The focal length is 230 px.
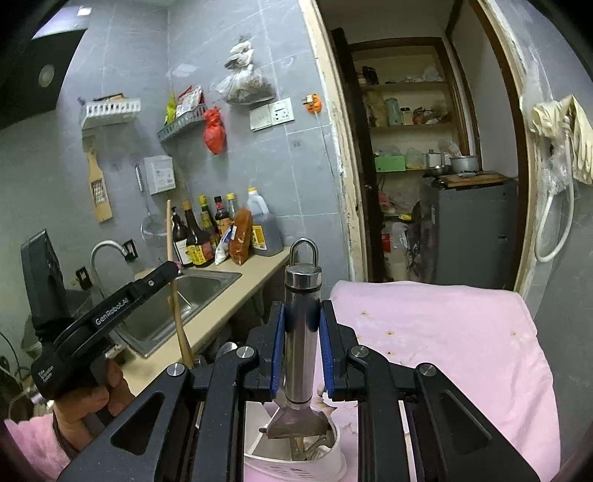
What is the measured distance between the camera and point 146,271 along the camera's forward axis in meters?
0.751

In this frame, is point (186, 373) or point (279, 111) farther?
point (279, 111)

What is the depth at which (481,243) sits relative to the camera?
86.5 centimetres

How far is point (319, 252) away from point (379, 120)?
4.718ft

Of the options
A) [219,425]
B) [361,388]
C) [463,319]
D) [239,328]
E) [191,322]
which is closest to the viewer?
[219,425]

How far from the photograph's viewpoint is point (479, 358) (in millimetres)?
257

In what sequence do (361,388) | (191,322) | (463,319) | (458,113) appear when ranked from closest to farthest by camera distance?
1. (361,388)
2. (463,319)
3. (191,322)
4. (458,113)

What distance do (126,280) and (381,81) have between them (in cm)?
222.3

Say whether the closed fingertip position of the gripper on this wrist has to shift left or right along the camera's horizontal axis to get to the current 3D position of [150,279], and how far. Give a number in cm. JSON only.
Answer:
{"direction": "left", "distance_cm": 13.0}

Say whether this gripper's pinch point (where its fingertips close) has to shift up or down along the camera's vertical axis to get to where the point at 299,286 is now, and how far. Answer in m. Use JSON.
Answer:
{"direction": "up", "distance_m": 0.019}

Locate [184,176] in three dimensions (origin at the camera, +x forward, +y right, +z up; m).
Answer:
(0.958, -0.544, 0.353)

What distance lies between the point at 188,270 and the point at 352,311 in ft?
2.246

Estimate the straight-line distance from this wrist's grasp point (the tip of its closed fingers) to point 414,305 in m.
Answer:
0.387

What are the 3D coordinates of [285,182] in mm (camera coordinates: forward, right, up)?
(790, -44, 241)

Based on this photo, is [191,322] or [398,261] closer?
[191,322]

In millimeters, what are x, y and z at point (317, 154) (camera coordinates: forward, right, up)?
(704, 64, 317)

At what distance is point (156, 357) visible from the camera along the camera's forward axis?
1.302 ft

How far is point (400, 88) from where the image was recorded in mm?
1426

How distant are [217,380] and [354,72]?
1.778 meters

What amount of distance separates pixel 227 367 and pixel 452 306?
1.548 ft

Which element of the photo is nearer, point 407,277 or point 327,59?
point 327,59

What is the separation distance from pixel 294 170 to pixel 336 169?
150 mm

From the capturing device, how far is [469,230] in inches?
34.20

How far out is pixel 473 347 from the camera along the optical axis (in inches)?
11.12

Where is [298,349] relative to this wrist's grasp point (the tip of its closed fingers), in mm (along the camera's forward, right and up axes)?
(-14, -1, -17)

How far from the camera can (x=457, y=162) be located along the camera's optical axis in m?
1.018

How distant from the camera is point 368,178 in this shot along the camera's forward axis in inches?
58.77
